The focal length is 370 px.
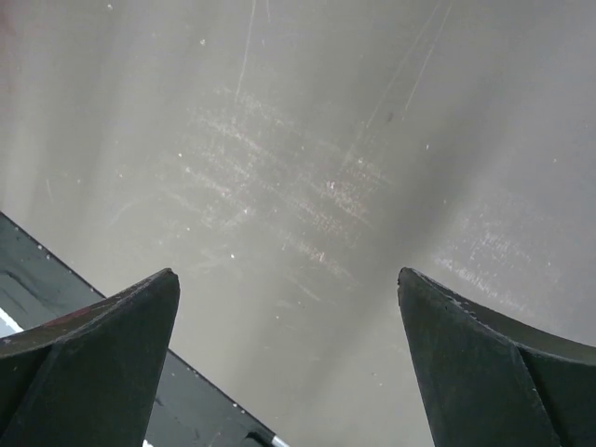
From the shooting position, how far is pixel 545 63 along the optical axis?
24.5 cm

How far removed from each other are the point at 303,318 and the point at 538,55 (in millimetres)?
270

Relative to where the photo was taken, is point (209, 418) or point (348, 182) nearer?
point (348, 182)

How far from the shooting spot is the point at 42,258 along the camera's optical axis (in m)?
0.441

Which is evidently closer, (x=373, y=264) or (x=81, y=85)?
(x=373, y=264)

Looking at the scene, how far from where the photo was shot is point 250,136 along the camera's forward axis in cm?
32.8

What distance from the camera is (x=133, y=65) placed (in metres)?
0.363

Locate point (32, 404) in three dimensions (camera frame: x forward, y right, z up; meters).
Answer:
(0.065, -0.048, -0.032)

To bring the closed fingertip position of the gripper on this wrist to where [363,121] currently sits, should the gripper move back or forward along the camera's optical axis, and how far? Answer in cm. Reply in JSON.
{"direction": "forward", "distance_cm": 14.3}

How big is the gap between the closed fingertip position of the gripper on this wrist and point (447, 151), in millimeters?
187

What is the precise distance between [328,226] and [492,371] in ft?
0.770

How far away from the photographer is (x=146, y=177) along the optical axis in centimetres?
37.4

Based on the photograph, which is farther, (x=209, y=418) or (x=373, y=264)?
(x=209, y=418)

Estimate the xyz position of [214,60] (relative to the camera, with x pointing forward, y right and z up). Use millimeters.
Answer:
(331, -76, 151)

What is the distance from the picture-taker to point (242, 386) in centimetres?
36.3

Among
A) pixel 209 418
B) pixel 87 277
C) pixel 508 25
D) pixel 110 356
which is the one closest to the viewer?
pixel 110 356

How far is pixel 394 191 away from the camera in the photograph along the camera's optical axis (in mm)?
290

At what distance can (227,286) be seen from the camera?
0.354 m

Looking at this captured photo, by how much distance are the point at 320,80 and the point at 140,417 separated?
26.9 cm

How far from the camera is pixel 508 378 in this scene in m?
0.074

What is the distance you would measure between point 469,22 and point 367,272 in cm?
20.1

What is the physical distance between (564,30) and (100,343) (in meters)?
0.314

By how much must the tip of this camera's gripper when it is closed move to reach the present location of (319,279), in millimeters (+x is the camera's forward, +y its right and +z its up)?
(172, 23, -26)

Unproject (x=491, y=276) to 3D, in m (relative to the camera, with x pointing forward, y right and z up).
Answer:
(0.273, 0.146, -0.037)

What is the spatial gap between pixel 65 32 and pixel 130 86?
0.108 m

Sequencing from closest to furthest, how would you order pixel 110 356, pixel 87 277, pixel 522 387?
pixel 522 387 < pixel 110 356 < pixel 87 277

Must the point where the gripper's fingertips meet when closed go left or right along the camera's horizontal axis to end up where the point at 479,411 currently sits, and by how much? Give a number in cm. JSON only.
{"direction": "right", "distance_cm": 4.7}
